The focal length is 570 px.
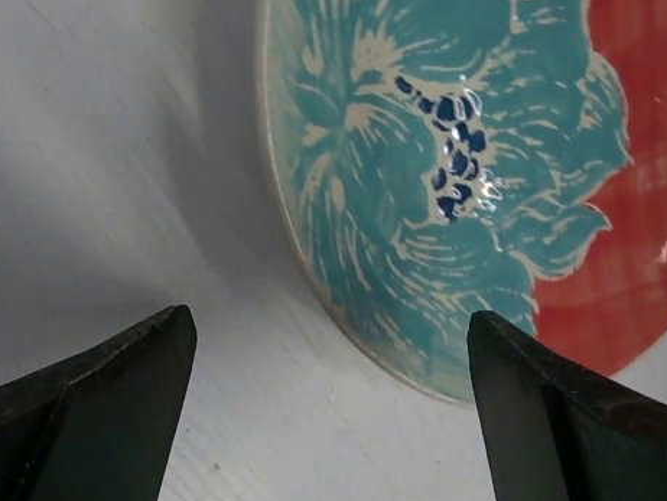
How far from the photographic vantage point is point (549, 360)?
101mm

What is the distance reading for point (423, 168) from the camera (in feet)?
0.539

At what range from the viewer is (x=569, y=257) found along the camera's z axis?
0.201 meters

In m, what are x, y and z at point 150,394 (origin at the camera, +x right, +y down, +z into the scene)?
(-0.038, 0.030, 0.119)

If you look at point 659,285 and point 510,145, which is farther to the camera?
point 659,285

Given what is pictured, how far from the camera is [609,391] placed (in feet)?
0.287

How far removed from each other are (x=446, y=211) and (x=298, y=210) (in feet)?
0.190

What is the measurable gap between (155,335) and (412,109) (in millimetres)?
90

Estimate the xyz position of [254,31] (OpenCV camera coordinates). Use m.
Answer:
(-0.020, -0.056, 0.146)

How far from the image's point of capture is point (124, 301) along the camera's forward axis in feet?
0.492

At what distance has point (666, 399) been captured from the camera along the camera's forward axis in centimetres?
27.4

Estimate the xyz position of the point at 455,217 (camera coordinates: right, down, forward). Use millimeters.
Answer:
(38, -10, 175)

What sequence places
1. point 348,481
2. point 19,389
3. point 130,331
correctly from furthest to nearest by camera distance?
point 348,481
point 130,331
point 19,389

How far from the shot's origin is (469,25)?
0.160 m

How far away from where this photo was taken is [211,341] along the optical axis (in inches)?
6.42

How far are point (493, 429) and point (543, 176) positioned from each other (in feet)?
0.323

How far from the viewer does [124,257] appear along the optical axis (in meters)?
0.147

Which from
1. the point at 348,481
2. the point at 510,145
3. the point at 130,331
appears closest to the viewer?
the point at 130,331

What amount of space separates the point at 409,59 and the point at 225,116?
51mm

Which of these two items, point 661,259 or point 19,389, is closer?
point 19,389

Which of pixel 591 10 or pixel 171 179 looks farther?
pixel 591 10

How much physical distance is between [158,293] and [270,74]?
0.066 metres

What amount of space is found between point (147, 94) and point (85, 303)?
0.181ft
